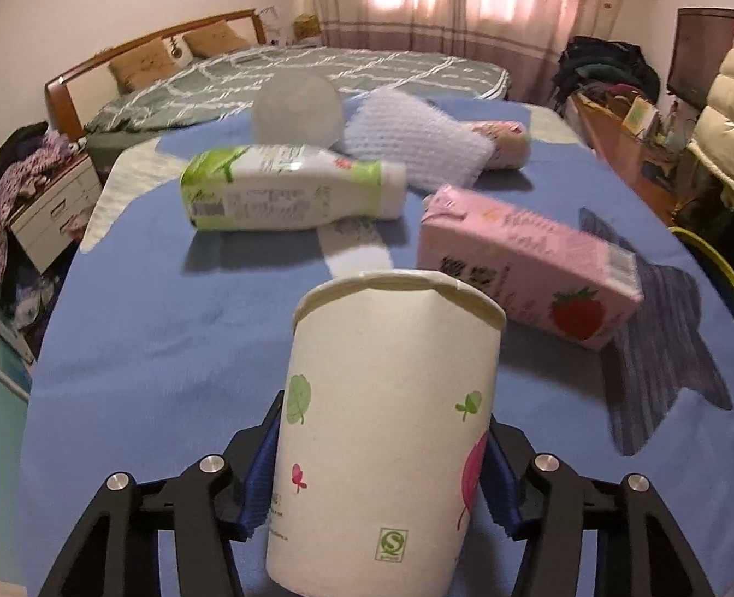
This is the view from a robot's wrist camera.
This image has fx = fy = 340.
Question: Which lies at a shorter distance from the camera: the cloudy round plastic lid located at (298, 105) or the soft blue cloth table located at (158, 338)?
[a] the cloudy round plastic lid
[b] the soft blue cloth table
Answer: [b]

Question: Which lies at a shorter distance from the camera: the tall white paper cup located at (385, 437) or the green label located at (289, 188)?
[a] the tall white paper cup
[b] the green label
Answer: [a]

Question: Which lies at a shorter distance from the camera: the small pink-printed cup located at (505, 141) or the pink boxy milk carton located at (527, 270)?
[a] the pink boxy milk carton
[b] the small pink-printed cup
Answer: [a]

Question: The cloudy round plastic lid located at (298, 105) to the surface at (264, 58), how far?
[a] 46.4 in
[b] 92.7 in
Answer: [b]

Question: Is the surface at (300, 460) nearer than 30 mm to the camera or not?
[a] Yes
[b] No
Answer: [b]

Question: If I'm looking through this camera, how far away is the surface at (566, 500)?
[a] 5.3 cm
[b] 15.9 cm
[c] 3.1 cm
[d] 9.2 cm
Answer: [a]

